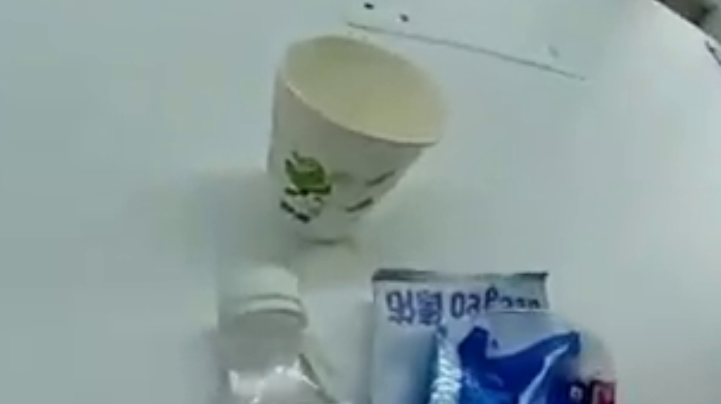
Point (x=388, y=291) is 0.7 inches above the table.
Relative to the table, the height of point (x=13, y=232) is 0.0 inches.
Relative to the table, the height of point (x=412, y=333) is 0.7 inches.
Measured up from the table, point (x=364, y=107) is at 2.9 inches.
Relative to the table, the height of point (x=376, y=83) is 2.9 inches.
